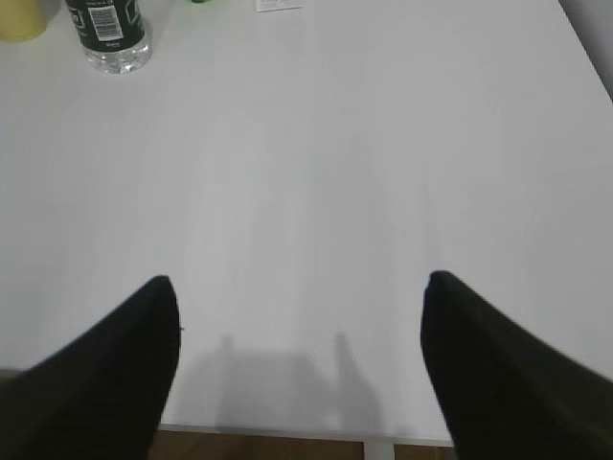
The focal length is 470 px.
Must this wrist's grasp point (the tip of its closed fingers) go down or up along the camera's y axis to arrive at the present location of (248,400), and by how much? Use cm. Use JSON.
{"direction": "down", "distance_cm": 7.7}

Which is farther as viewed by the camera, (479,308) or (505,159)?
(505,159)

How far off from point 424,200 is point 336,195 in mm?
64

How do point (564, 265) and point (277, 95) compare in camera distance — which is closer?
point (564, 265)

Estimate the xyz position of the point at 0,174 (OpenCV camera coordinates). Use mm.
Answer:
(-225, -27, 346)

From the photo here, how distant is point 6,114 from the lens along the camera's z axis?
38.3 cm

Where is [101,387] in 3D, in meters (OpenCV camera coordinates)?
(-0.034, 0.029, 0.078)

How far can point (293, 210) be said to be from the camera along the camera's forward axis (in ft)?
1.096

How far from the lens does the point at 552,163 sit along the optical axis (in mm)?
366

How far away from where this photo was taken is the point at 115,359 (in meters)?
0.084

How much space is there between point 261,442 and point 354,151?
216mm

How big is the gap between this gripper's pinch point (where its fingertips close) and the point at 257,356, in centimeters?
16.4

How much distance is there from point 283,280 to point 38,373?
0.738ft

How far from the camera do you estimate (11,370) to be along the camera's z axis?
263mm

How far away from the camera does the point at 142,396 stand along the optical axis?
3.79 inches

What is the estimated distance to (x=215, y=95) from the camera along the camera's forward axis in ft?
1.333

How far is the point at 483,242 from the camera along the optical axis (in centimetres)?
32.2

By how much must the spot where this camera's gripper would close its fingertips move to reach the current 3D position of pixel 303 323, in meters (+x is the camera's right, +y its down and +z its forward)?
(-0.002, 0.042, 0.163)

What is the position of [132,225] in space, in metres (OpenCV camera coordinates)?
(-0.120, 0.009, 0.323)

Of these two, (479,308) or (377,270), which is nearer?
(479,308)

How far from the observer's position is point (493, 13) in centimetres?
48.6

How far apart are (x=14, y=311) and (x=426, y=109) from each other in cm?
33.3

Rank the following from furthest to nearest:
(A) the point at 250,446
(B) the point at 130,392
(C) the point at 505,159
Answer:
(C) the point at 505,159 > (A) the point at 250,446 > (B) the point at 130,392

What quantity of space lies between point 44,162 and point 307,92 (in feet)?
0.706

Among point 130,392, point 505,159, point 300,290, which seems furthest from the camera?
point 505,159

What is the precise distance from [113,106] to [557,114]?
14.63 inches

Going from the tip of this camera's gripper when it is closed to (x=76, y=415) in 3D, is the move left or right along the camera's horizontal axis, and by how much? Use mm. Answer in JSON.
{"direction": "left", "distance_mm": 33}
